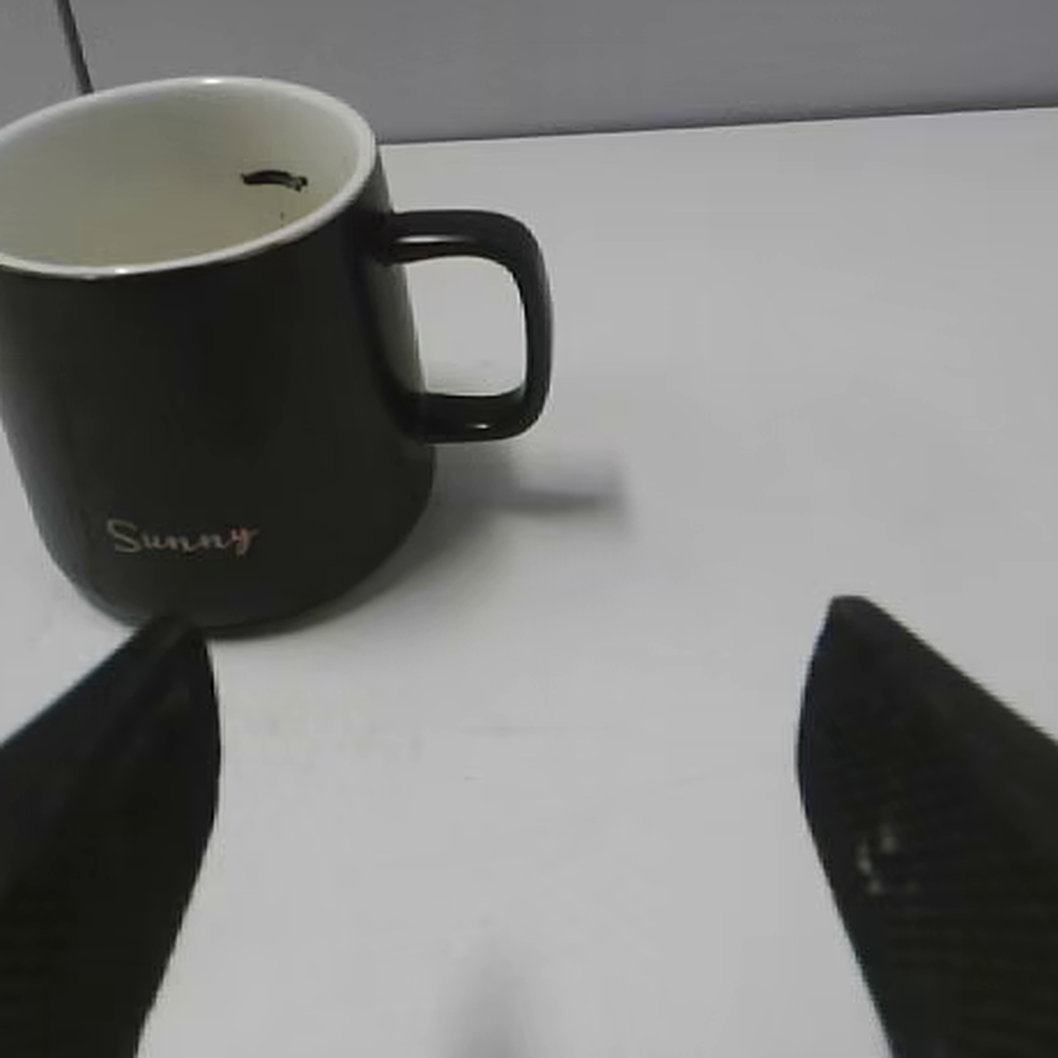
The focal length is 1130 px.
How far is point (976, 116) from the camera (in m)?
0.410
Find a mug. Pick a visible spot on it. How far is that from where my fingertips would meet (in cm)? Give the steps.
Where the fingertips would meet: at (513, 700), depth ≈ 12.1 cm
Mug: at (201, 357), depth ≈ 19.5 cm
Forward = object depth - fingertip depth = 19.5 - 12.1 = 7.4 cm
Right of the fingertips ≈ -5.4 cm
Down from the fingertips ≈ -4.4 cm
Distance = sqrt(forward^2 + right^2 + down^2) = sqrt(7.4^2 + (-5.4)^2 + (-4.4)^2) = 10.2 cm
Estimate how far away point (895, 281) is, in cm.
33.0
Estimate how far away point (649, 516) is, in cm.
26.1
